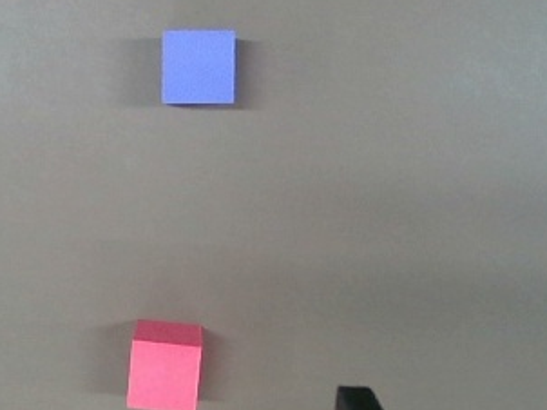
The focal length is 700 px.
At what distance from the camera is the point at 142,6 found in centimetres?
62.1

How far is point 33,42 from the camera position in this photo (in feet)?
2.012

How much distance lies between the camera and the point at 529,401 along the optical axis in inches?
28.25

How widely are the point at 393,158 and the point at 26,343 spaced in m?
0.388

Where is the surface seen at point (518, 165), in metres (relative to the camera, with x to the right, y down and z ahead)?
(0.223, -0.037, 0.683)

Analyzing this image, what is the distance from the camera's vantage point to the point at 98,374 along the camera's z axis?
2.184 ft

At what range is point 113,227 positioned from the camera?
2.122 ft

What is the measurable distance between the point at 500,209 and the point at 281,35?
0.852 ft

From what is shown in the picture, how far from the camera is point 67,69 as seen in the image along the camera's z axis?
0.621m

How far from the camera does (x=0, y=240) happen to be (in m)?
0.636

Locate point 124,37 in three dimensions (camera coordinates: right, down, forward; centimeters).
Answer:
(-13.7, -15.3, 62.3)

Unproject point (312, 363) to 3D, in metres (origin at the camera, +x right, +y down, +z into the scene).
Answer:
(0.034, 0.149, 0.688)

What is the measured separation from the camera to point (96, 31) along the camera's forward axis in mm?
619

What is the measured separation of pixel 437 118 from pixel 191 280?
272mm

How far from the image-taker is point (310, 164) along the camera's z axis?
0.660 m

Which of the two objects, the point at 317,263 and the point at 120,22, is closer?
the point at 120,22

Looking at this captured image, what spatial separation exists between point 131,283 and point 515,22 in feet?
1.399

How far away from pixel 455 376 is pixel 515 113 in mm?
253

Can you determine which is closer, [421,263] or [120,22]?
[120,22]

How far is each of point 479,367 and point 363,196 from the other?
0.198m
